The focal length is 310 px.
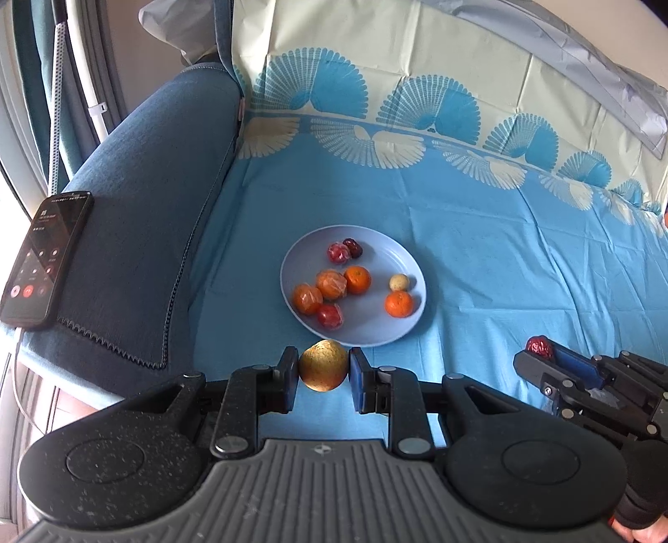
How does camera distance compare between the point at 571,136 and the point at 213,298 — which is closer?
the point at 213,298

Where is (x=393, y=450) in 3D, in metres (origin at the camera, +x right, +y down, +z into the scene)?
(0.015, 0.038, 0.060)

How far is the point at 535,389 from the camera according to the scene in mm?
338

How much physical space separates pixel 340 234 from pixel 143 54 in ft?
2.77

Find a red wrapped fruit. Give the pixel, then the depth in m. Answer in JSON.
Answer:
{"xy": [330, 316], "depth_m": 0.364}

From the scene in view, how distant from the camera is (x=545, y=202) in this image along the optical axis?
0.60 metres

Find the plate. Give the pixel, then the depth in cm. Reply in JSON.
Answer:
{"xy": [388, 259], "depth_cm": 44.7}

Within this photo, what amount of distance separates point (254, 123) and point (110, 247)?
0.47 m

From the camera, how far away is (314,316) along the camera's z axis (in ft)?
1.23

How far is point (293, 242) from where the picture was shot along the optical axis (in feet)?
1.48

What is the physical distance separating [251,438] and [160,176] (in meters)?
0.37

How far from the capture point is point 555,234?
1.780 ft

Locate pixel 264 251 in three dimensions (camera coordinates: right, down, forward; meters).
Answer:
(-0.086, -0.039, 0.433)

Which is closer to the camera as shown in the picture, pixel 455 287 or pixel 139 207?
pixel 139 207

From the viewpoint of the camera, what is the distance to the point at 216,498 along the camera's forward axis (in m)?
0.04

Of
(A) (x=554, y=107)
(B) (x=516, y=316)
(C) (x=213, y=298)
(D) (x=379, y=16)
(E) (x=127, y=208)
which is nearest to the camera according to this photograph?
(E) (x=127, y=208)

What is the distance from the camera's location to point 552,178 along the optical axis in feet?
2.14

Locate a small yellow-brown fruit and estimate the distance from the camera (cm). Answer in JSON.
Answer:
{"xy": [324, 366], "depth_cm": 13.1}

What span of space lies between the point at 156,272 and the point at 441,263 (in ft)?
1.31

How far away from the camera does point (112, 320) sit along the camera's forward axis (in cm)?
22.8

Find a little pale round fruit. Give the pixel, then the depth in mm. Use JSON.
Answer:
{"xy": [399, 283], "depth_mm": 407}

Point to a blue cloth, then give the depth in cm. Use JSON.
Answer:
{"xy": [480, 234], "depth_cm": 51.3}

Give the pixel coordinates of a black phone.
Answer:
(44, 259)
